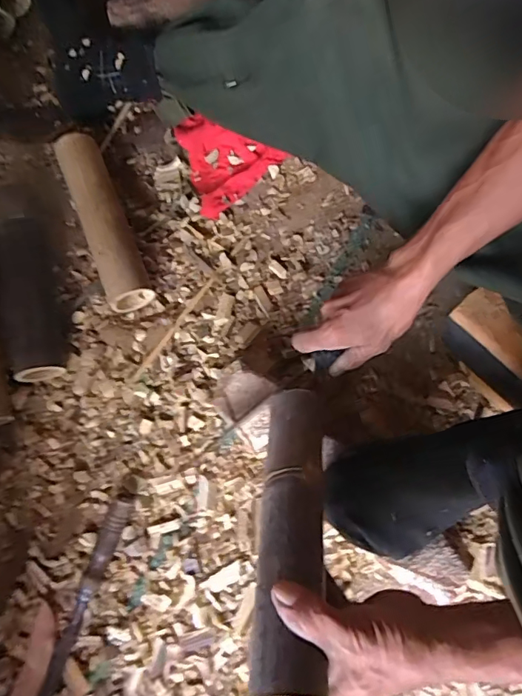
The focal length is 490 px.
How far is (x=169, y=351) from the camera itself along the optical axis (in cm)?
63.7

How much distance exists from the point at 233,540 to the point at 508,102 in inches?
20.94

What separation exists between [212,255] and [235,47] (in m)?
0.25

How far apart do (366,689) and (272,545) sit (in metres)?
0.12

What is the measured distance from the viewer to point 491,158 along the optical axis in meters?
0.41

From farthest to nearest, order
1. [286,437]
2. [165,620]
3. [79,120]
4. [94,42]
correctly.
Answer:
1. [79,120]
2. [94,42]
3. [165,620]
4. [286,437]

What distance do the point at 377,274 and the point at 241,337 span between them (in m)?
0.21

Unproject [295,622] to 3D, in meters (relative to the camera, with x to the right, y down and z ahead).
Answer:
(0.025, 0.189, 0.348)

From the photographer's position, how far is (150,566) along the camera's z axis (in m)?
0.58

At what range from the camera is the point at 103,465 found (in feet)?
2.01

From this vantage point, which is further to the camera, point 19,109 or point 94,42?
point 19,109

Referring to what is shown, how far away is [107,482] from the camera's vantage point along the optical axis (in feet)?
2.00

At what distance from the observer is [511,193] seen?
40.2 cm

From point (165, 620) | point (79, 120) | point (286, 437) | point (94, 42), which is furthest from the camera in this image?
point (79, 120)

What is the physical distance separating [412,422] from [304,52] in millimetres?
426

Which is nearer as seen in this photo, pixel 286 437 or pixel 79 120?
pixel 286 437

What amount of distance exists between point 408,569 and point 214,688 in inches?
9.52

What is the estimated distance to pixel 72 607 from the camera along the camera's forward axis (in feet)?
1.88

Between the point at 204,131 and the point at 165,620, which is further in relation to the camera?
the point at 204,131

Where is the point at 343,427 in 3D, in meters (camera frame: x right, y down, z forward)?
(0.099, 0.093, 0.579)

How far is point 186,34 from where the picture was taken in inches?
22.83

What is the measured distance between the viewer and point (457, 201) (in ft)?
1.40

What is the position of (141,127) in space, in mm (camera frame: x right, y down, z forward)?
(-175, -327, 725)
